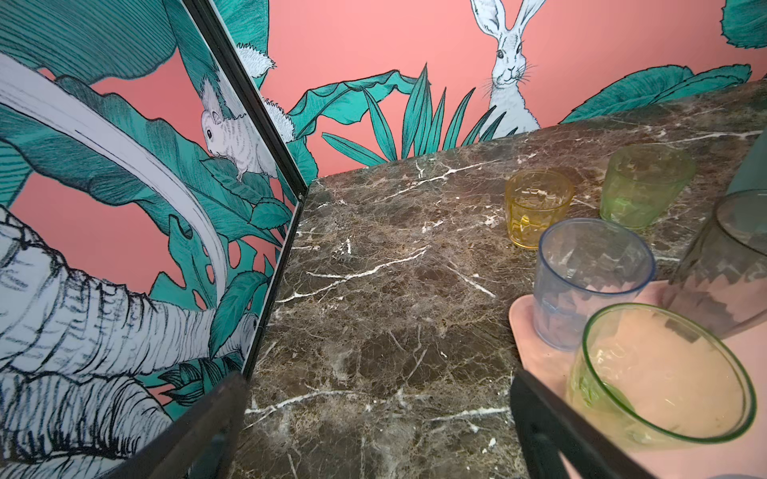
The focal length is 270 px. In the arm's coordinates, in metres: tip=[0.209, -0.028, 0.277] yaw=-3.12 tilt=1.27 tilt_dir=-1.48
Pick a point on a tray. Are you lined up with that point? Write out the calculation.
Tray: pixel (541, 360)
Going straight down, the gripper lands at: (435, 476)
Offset right in the image ≈ 0.141 m
Offset up in the image ≈ 0.092 m
Image right, in the arm's axes = (cos(yaw), sin(yaw)) = (cos(-3.12), sin(-3.12)) = (-1.000, -0.022)
Image up, in the arm's axes = (-sin(yaw), cos(yaw)) = (0.022, -1.000)
Move = offset right × image right + offset up × image up = 0.141 × (-1.000, -0.022) + 0.092 × (0.022, -1.000) = (-0.139, -0.095) m
Target = tip + move = (0.209, -0.028) + (-0.139, -0.095) = (0.070, -0.123) m
Length of the move = √((-0.139)² + (-0.095)²) = 0.168 m
Lined up (within 0.02 m)? 0.168 ≥ 0.02, so no
